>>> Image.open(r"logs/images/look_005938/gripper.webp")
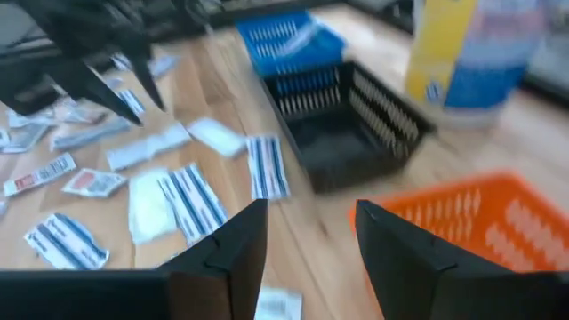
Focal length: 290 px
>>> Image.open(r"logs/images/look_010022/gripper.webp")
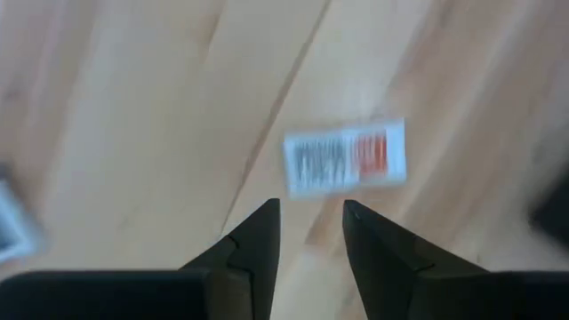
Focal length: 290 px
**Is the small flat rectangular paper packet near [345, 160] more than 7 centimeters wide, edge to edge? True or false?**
False

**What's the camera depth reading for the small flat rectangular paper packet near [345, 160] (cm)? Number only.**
15.2

